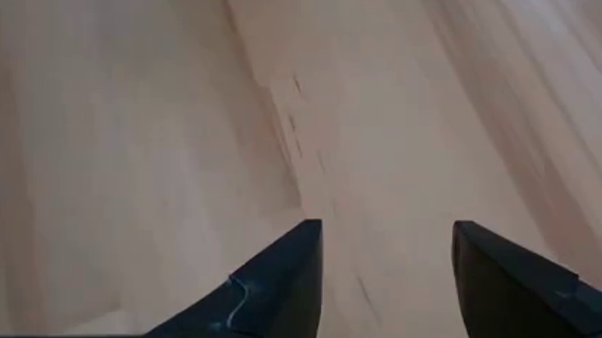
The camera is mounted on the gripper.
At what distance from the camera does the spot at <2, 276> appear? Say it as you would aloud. Twenty-three centimetres
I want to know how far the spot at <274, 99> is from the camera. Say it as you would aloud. Twenty-six centimetres
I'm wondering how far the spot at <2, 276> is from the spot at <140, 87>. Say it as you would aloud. Eleven centimetres
